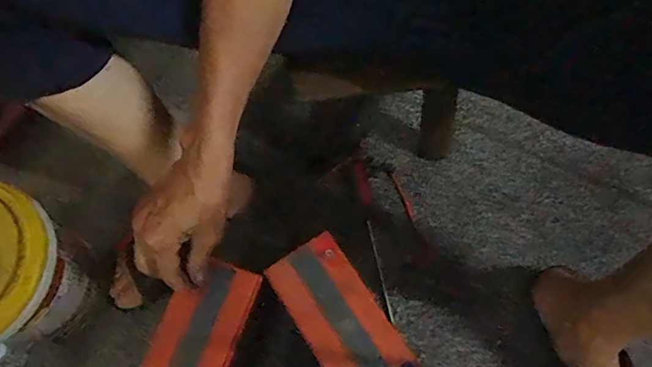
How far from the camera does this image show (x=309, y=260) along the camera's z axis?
0.47 metres

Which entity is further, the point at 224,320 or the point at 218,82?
the point at 224,320

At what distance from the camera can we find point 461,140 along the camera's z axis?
0.69 metres

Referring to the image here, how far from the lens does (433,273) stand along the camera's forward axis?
65.5 cm

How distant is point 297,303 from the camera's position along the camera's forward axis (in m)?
0.46

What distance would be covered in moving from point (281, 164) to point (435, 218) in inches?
9.12

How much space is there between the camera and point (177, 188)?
0.39 meters

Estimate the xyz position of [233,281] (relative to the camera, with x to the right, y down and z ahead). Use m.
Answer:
(-0.090, 0.096, 0.463)

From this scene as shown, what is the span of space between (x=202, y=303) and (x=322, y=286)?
4.56 inches

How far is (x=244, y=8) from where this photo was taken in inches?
14.57

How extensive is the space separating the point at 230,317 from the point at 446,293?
31.7 cm

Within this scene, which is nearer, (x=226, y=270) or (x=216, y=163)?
(x=216, y=163)

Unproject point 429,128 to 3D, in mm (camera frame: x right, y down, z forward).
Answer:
(150, -79, 690)

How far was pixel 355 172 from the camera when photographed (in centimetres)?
66.5

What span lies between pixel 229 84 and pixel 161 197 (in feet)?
0.36

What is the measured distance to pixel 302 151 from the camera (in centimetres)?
65.1

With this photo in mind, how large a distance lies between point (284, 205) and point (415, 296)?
0.22 meters

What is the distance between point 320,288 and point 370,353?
0.247 ft

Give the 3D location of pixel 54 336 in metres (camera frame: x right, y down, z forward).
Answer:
(-0.323, 0.182, 0.566)

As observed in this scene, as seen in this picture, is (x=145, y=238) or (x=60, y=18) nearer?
(x=145, y=238)

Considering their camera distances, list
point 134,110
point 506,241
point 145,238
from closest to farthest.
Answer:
point 145,238, point 134,110, point 506,241

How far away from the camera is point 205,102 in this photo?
0.39 meters

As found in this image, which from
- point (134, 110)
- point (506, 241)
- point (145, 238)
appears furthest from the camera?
point (506, 241)
